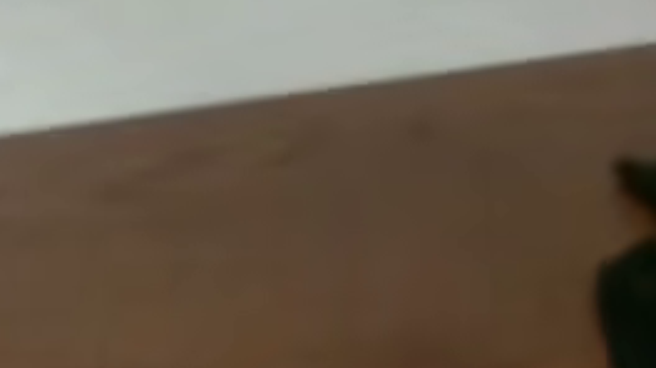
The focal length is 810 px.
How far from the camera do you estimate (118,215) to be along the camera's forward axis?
550 mm

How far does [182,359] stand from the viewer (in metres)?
0.442

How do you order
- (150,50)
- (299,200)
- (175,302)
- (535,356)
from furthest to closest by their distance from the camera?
(150,50) → (299,200) → (175,302) → (535,356)

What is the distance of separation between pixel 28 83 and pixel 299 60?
211mm

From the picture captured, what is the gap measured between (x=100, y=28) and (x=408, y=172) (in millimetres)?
252

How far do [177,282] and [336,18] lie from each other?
0.237 m

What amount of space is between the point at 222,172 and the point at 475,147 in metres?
0.180

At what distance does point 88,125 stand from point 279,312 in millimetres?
277

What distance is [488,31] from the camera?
0.627 m

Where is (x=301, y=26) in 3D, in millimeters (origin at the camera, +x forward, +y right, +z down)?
(604, -20, -119)

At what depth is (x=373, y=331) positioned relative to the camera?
0.445 m

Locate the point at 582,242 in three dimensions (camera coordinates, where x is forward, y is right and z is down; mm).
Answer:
(486, 149, 34)

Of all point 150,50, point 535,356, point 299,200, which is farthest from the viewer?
point 150,50

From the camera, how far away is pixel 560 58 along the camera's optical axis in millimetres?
655

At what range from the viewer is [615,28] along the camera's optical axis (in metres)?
0.639

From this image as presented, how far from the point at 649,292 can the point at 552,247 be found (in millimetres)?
63

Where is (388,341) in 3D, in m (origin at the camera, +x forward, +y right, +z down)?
(0.439, 0.032, 0.084)

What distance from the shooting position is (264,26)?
0.601 metres

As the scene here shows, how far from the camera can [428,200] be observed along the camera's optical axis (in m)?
0.531

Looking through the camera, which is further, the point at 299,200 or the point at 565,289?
the point at 299,200

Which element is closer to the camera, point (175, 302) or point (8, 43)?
point (175, 302)

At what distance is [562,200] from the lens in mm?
519
